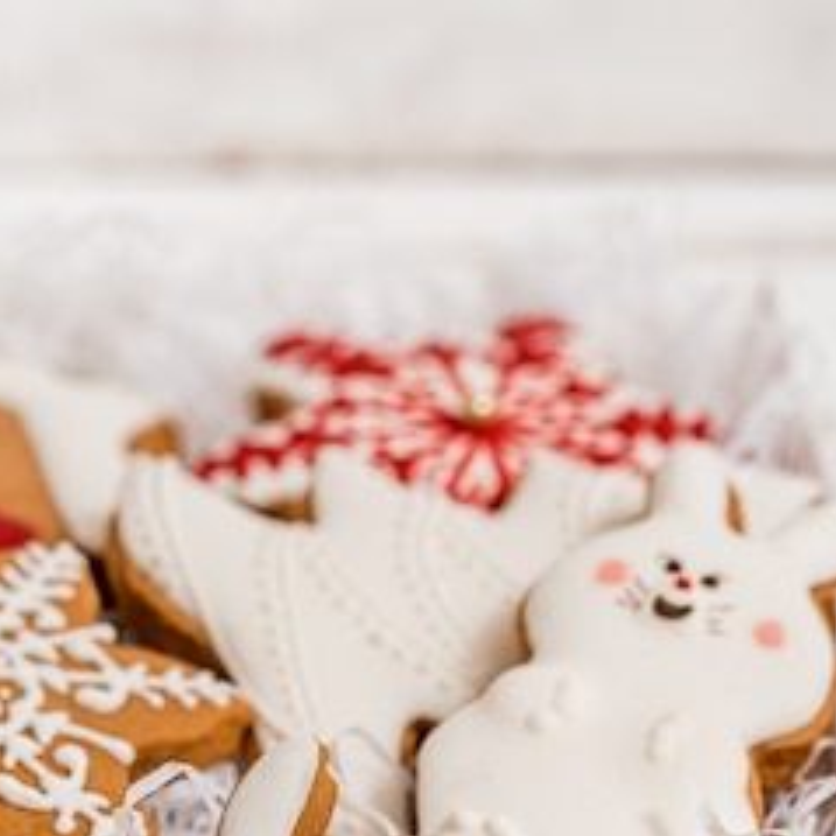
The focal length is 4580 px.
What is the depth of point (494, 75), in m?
0.912
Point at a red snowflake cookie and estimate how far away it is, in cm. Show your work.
Pixel: (449, 414)
Endpoints: (194, 466), (701, 414)
Span in pixels = √((701 - 194)² + (466 - 414)²) = 510 px
Real span ≈ 7.8 cm
Depth = focal length · real span / span in pixels = 4580 · 7.8 / 510 = 70.0 cm
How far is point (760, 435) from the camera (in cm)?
72.0
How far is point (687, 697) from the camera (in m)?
0.614
